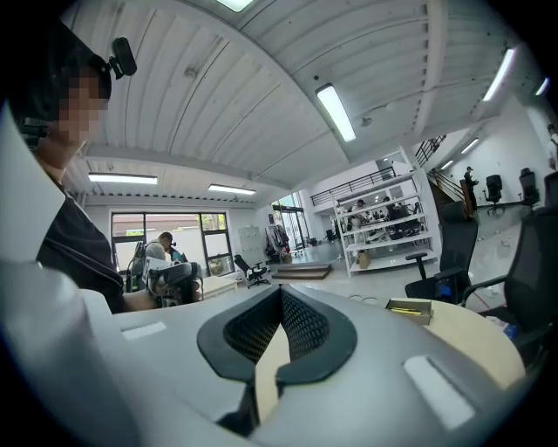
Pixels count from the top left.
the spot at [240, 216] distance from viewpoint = 478.3 centimeters
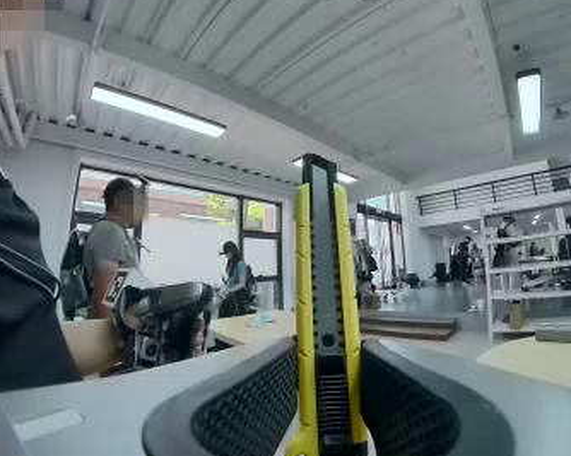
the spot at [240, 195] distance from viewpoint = 467.3 centimeters
